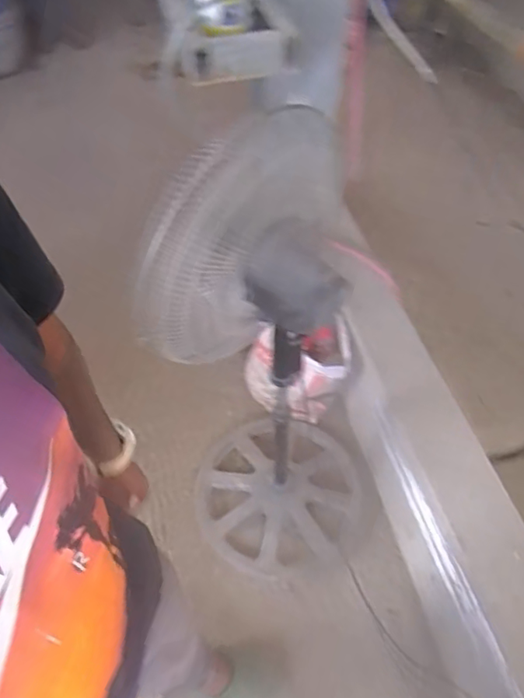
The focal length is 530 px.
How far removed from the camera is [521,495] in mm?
1700

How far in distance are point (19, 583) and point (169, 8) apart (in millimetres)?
1499

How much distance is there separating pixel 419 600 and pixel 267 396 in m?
0.707

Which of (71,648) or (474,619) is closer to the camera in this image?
(71,648)

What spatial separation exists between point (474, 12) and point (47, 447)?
1.077 m

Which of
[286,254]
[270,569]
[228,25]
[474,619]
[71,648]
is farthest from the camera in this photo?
[270,569]

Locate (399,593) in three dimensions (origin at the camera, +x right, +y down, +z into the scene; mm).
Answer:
(368, 656, 1422)

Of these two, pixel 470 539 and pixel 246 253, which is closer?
pixel 246 253

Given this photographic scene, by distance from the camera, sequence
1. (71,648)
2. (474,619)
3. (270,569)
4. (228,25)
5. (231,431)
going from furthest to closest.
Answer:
(231,431), (270,569), (228,25), (474,619), (71,648)

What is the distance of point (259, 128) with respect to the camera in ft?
2.807

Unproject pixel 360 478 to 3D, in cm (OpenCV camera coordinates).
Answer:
(29.7, 39.0, 159.9)

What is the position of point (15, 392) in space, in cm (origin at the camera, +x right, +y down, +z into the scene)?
(-13.3, 2.4, 28.6)

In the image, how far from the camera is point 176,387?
183.0 centimetres

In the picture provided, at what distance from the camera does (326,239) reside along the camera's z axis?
174.2 cm

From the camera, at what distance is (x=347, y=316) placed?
5.031 ft

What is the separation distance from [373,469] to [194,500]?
546 mm

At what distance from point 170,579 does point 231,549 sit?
2.380ft

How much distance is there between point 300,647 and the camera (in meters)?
1.344

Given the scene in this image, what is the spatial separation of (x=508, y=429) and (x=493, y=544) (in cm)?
80.6

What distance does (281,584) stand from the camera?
1439 mm

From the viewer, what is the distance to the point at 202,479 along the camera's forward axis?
162.3 cm

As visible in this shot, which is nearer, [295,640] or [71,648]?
[71,648]

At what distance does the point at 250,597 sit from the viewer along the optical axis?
55.97 inches
